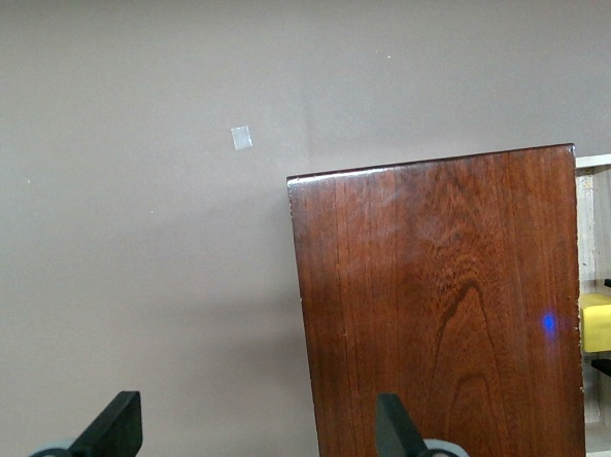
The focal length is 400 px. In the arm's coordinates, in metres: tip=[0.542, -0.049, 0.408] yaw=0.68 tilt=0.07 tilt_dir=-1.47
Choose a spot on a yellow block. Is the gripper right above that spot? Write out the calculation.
Yellow block: pixel (593, 304)
Where the gripper would land: (287, 253)
Gap right in the image ≈ 0.324 m
Gap up in the image ≈ -0.035 m
Image right, in the arm's axes = (cos(yaw), sin(yaw)) = (cos(0.68), sin(0.68)) = (0.778, 0.629)
Image up, in the arm's axes = (-sin(yaw), cos(yaw)) = (-0.629, 0.778)
Move = gap right × image right + gap up × image up = 0.324 × (0.778, 0.629) + (-0.035) × (-0.629, 0.778) = (0.274, 0.177) m
Target = tip + move = (0.542, -0.049) + (0.274, 0.177) = (0.816, 0.128) m
Distance to move = √(0.274² + 0.177²) = 0.326 m
Lined up (within 0.02 m)? 0.326 ≥ 0.02, so no
